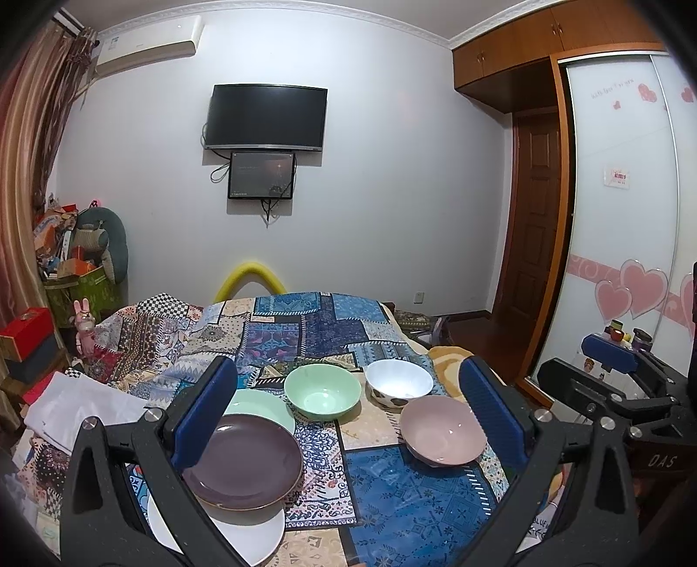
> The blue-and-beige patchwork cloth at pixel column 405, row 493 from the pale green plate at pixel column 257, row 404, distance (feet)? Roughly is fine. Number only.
1
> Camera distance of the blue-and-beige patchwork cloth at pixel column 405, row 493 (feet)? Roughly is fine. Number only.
1
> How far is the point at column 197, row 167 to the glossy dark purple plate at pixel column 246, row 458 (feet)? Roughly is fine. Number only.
5
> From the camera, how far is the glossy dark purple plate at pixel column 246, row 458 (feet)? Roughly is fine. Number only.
1
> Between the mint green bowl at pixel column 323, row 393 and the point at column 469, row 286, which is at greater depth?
point at column 469, row 286
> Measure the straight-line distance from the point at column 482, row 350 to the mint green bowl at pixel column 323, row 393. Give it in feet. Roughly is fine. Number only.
6
